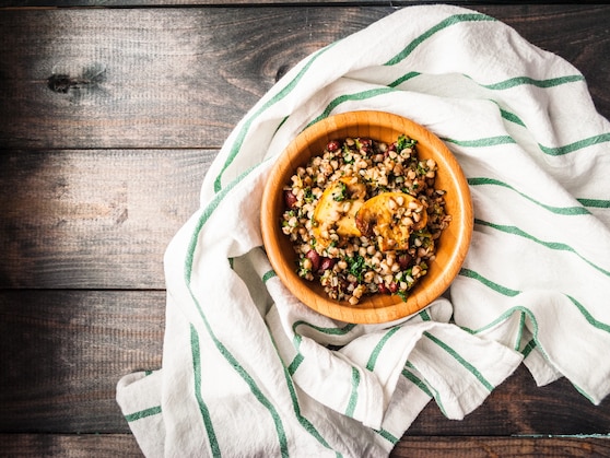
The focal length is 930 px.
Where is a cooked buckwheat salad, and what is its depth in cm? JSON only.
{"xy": [365, 218], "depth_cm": 76.0}
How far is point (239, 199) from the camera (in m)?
0.806
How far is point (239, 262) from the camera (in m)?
0.848
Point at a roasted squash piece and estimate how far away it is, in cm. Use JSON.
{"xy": [338, 210], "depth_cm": 75.7}
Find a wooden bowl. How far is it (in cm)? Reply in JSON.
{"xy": [445, 243], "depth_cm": 80.6}
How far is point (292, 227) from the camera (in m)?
0.798
